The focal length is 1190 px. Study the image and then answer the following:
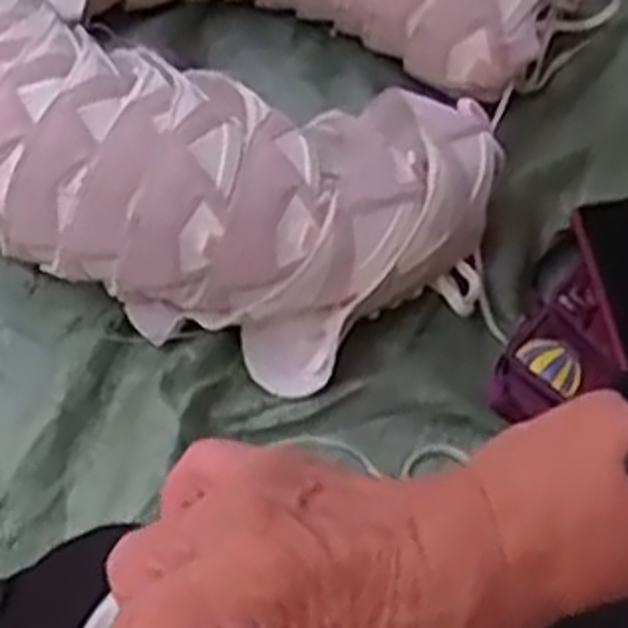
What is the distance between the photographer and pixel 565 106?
978mm

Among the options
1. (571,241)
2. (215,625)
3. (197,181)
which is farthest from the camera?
(571,241)

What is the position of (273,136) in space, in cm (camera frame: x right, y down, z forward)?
(-2.7, -11.9, 79.3)

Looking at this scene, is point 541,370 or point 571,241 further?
point 571,241

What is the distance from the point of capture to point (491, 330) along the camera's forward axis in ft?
2.872

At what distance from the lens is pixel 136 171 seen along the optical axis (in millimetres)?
752

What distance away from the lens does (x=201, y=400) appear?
0.807 m

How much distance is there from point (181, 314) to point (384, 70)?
0.283m

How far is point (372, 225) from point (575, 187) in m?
0.257

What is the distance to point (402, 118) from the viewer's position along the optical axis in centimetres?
84.2

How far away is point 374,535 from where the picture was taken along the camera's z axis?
1.026 feet

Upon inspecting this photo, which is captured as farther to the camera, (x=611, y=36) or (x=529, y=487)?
(x=611, y=36)

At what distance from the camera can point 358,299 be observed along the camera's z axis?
2.629ft

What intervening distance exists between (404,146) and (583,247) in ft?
0.510

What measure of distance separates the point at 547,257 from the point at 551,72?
165 mm

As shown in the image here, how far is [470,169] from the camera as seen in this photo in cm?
81.3

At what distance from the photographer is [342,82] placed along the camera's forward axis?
37.80 inches

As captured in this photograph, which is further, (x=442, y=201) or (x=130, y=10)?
(x=130, y=10)

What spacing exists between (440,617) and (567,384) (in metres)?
0.530

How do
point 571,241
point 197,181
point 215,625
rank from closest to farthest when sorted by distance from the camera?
point 215,625 → point 197,181 → point 571,241

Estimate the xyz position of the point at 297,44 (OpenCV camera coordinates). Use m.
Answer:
(-0.014, -0.224, 0.987)

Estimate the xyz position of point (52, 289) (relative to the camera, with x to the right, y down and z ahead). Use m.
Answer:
(-0.195, -0.018, 0.877)
